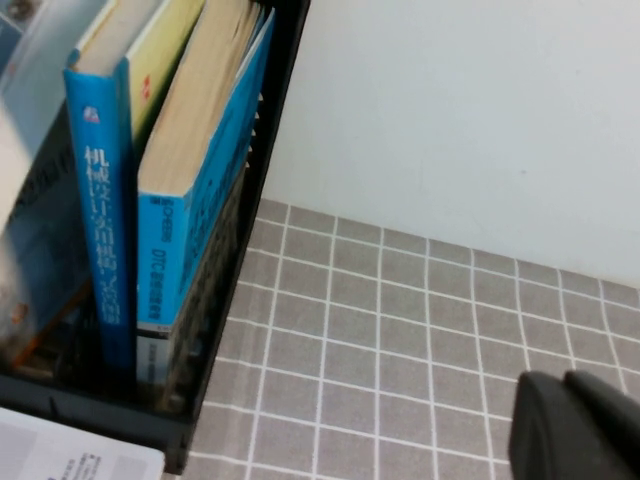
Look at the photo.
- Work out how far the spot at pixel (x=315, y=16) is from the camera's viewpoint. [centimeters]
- roughly 45.8 cm
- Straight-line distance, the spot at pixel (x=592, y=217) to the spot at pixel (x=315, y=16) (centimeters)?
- roughly 33.3 cm
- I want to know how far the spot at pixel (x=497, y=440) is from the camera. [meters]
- roughly 0.506 m
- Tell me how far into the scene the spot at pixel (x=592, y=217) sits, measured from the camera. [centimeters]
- roughly 59.4 cm
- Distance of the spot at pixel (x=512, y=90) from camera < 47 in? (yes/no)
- yes
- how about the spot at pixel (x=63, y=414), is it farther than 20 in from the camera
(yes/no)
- no
